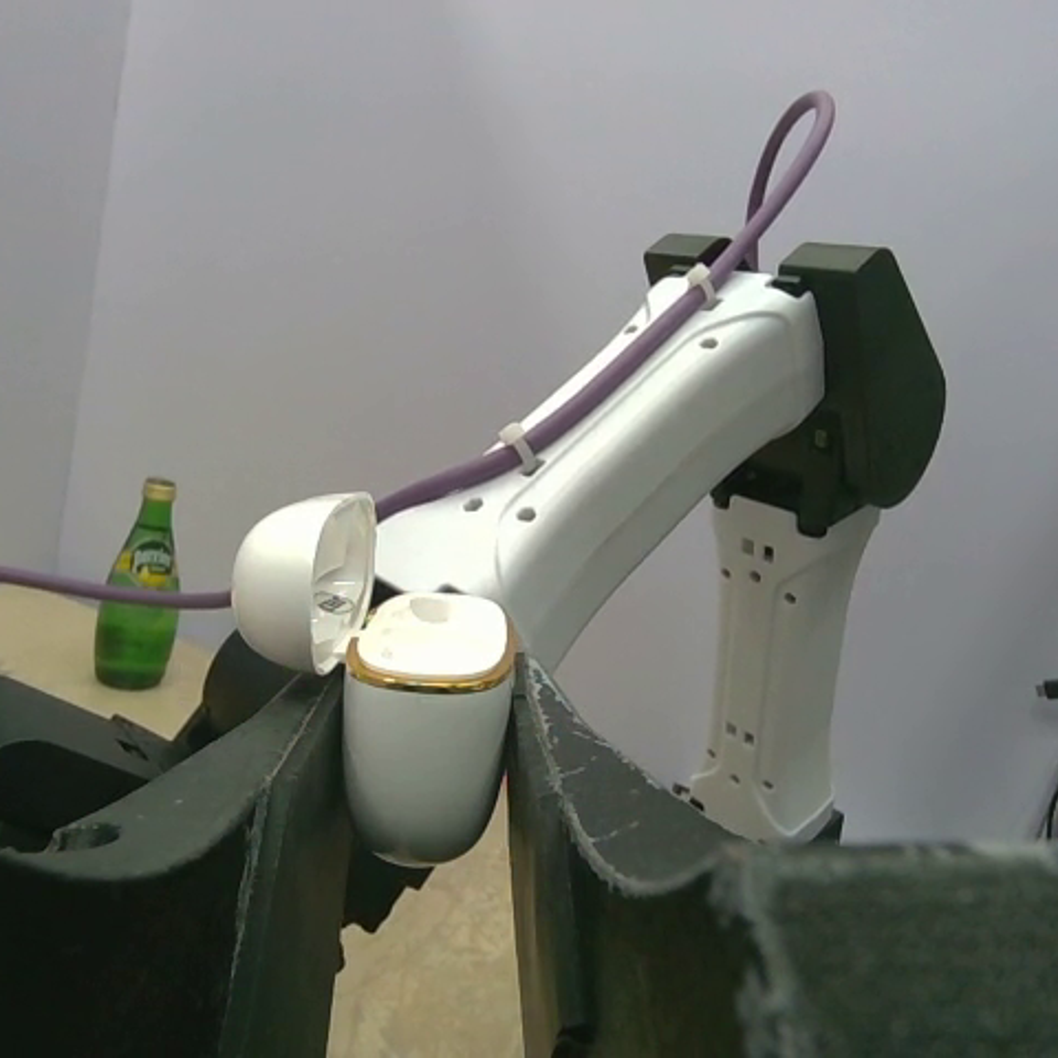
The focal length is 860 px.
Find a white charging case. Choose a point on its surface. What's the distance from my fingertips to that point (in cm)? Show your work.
Where the fingertips would meet: pixel (431, 678), depth ~ 14.8 cm
White charging case: pixel (428, 662), depth ~ 11.6 cm
Forward = object depth - fingertip depth = 11.6 - 14.8 = -3.2 cm
Right of the fingertips ~ 0.1 cm
Down from the fingertips ~ -0.7 cm
Total distance = sqrt(forward**2 + right**2 + down**2) = sqrt((-3.2)**2 + 0.1**2 + (-0.7)**2) = 3.3 cm
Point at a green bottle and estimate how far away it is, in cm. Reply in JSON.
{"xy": [135, 640], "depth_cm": 74.4}
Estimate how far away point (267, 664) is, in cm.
24.1
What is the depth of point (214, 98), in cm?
85.7
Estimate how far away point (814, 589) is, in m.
0.384
